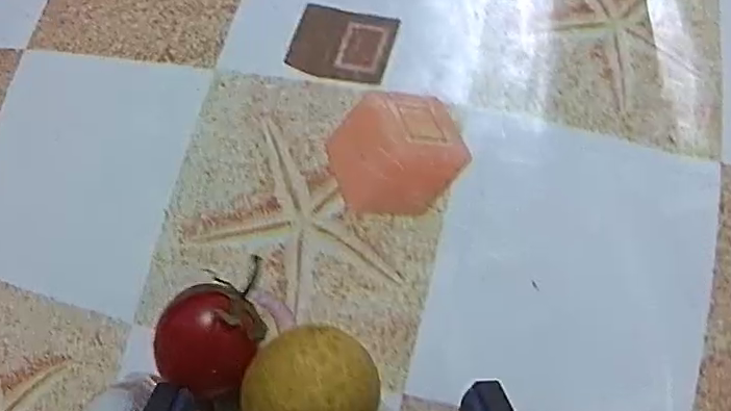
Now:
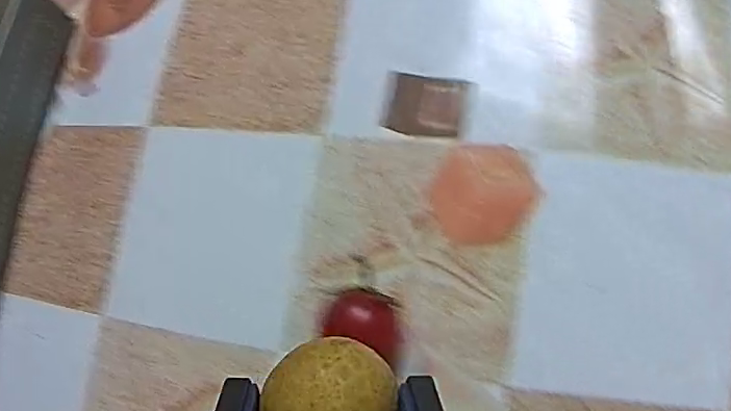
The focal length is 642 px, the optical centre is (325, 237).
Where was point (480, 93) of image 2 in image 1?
[410, 35]
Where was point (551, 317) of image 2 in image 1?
[469, 313]
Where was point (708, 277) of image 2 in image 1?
[671, 282]
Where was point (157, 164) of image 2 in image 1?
[26, 92]
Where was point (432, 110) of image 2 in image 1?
[351, 51]
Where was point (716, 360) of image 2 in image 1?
[674, 385]
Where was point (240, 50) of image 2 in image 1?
out of view
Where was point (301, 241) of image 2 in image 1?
[172, 192]
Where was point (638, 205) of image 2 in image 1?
[591, 185]
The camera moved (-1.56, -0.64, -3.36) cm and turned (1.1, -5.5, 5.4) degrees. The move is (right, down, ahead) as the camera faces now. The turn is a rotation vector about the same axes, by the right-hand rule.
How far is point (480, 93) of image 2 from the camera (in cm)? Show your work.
Match in image 1: (410, 35)
Lens distortion: too large to triangulate
Estimated depth ~ 18.2 cm
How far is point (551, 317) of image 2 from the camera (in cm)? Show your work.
Match in image 1: (469, 313)
Lens distortion: too large to triangulate
Estimated depth ~ 16.1 cm
